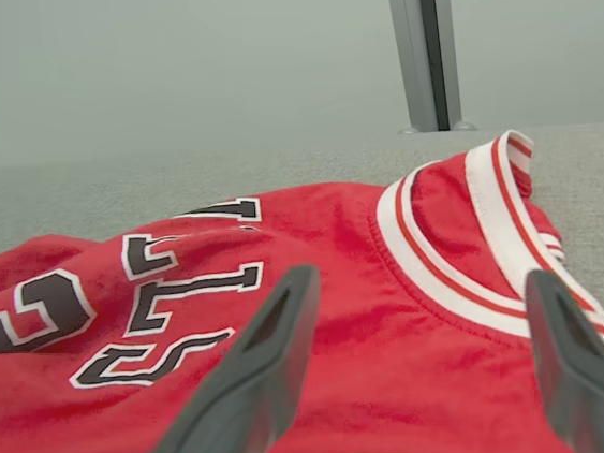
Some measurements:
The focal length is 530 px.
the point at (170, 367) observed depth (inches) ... 8.6
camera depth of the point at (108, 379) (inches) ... 8.9
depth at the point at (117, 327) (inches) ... 9.9
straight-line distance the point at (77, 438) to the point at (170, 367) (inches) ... 1.5
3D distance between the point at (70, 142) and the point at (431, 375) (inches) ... 33.5
